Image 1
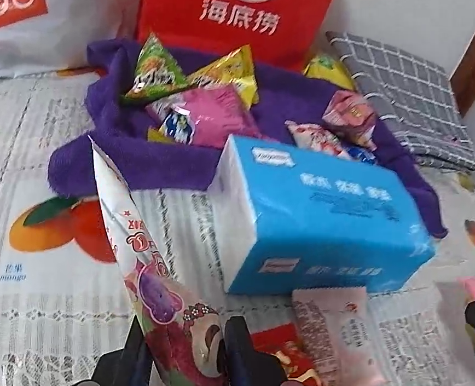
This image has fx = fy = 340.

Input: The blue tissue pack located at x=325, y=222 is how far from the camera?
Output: 0.189 m, roughly.
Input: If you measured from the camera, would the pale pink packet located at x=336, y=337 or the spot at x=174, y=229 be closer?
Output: the pale pink packet located at x=336, y=337
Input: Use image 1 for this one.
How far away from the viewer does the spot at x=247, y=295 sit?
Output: Estimated at 0.205 m.
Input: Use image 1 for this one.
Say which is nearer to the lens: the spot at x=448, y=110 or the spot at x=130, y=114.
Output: The closer one is the spot at x=130, y=114.
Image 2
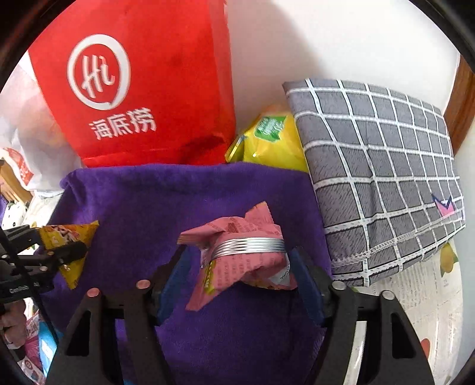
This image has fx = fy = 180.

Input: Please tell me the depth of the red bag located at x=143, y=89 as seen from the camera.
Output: Close to 0.118 m.
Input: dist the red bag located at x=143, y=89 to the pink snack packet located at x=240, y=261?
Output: The distance is about 0.155 m.
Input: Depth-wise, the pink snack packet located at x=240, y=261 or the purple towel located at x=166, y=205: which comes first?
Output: The pink snack packet, I think.
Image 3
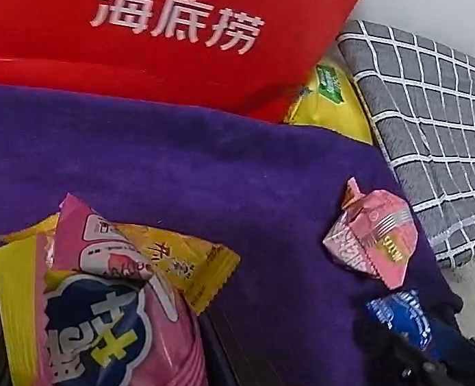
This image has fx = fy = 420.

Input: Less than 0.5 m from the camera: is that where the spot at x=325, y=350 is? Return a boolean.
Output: true
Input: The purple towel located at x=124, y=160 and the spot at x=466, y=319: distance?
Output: ~0.324 m
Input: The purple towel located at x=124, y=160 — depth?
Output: Depth: 0.242 m.
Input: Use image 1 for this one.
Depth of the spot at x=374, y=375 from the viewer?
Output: 0.174 m or so.
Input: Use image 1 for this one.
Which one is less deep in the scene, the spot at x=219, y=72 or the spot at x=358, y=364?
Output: The spot at x=358, y=364.
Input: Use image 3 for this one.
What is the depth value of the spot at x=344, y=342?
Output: Depth: 0.241 m.
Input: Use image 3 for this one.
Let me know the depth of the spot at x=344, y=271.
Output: It's 0.278 m away.
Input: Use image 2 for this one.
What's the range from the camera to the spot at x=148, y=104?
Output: That's 0.132 m.
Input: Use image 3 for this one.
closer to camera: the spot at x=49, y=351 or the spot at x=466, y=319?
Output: The spot at x=49, y=351, it seems.
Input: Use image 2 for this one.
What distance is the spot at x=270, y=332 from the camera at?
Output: It's about 0.117 m away.
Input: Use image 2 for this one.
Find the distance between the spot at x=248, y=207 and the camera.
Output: Roughly 0.174 m.
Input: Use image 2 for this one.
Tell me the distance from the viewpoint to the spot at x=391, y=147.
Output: 0.162 m, roughly.
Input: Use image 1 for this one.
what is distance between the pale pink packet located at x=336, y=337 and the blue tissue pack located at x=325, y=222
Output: ~0.070 m
